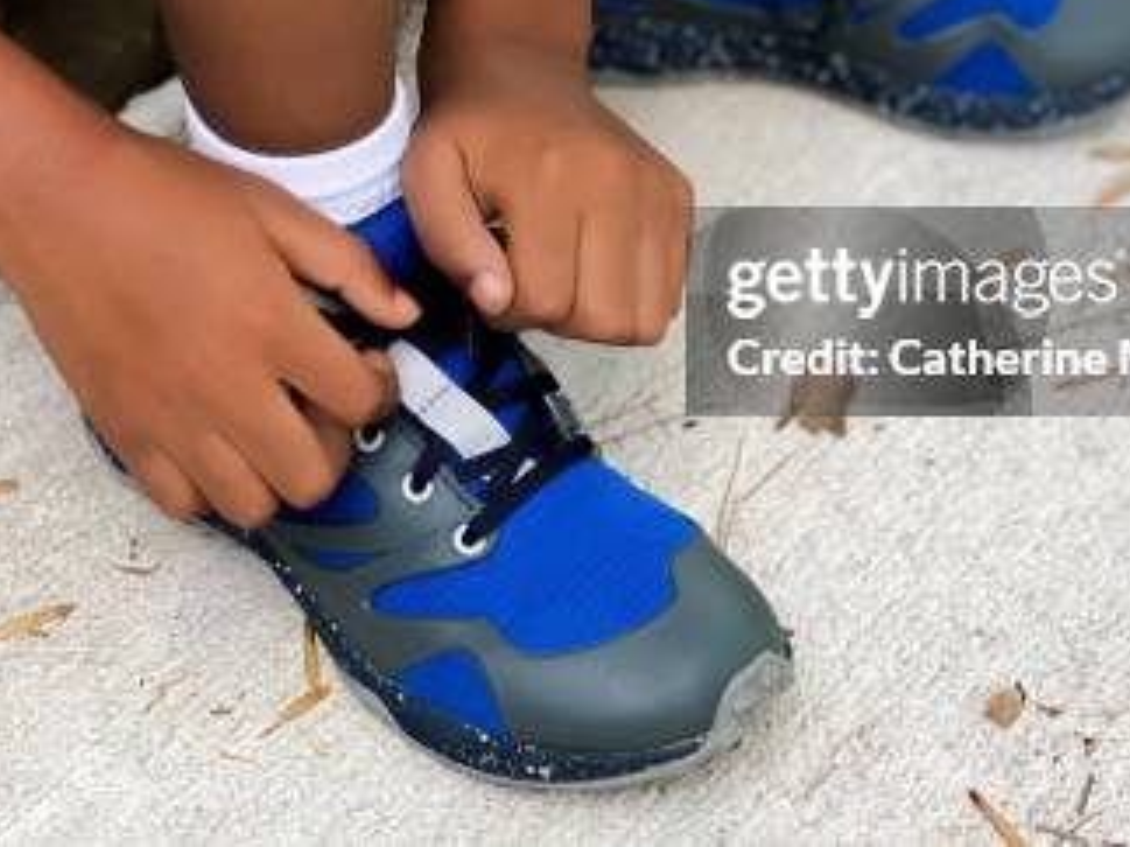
The z-distance from the camera to the spot at x=439, y=372 is 1.104 m.
The distance from the sneaker sole at x=851, y=82 to the blue and gray sneaker at x=516, y=572 is 0.295 m.
Relative to the camera, the sneaker sole at x=851, y=82 sits at a depth of 1.329 m.
The actual distance between the white ankle sock at x=327, y=169 and the spot at x=246, y=19 is close to 0.059 m.
Looking through the camera, the blue and gray sneaker at x=516, y=572 is about 1.094 m away.
Of the spot at x=963, y=64 and the white ankle sock at x=327, y=169, the more remote from the camera is the spot at x=963, y=64.
The range from the camera to the shoe tongue at x=439, y=344 is 1.112 m.
The range from the camera to the spot at x=246, y=19 is 1.046 m.
